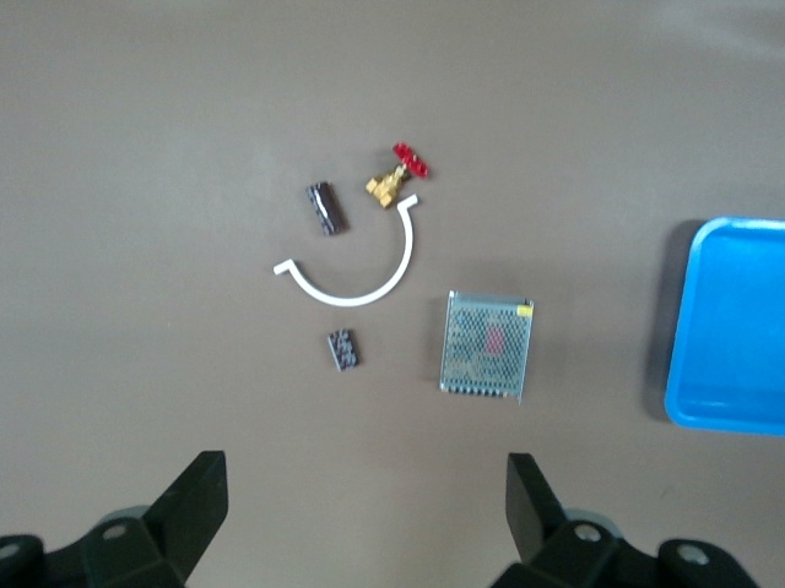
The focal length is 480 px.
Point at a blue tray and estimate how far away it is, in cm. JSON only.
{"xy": [726, 379], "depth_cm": 61.2}
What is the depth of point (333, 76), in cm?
57.6
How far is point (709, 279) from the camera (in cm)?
59.5
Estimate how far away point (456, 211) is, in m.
0.594
